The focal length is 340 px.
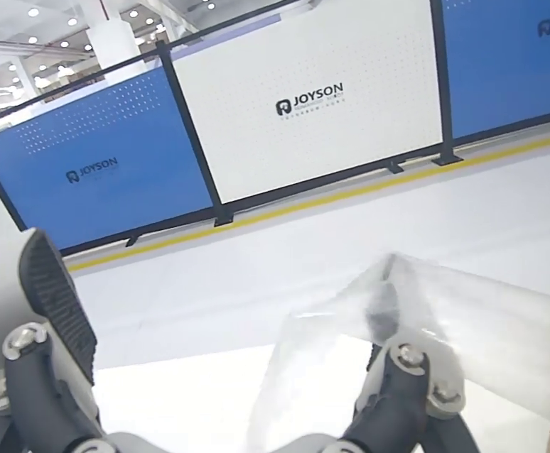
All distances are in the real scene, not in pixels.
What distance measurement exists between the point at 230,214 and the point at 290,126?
70.9 centimetres

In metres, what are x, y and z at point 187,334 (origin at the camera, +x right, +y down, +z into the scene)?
(-0.368, 0.463, 1.395)

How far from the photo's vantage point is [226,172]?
7.486ft

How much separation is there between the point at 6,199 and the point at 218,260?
1587 mm

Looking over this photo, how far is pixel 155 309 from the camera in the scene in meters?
1.617

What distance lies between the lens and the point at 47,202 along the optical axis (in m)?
2.168

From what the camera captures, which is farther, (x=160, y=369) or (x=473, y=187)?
(x=473, y=187)

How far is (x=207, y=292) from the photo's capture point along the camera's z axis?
64.47 inches

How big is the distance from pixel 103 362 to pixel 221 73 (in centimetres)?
170.4

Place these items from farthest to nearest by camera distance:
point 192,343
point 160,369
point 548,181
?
point 548,181, point 192,343, point 160,369

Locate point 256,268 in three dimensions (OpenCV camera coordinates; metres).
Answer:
(-0.090, 0.214, 1.728)

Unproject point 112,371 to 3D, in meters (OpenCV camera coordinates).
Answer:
(-0.196, 0.178, 0.380)

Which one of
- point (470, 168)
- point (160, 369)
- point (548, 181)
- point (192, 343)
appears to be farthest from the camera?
point (470, 168)

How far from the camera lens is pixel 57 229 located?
2.257 m

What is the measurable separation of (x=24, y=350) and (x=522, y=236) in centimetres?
170.0

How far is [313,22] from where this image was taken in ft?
6.347

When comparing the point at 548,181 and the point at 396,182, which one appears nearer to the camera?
the point at 548,181

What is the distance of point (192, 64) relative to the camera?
6.532 feet

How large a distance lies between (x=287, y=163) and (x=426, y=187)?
31.84 inches

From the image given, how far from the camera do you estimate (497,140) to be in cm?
229.8

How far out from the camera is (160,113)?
6.763ft

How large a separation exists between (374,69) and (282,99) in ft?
1.745

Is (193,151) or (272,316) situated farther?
(193,151)
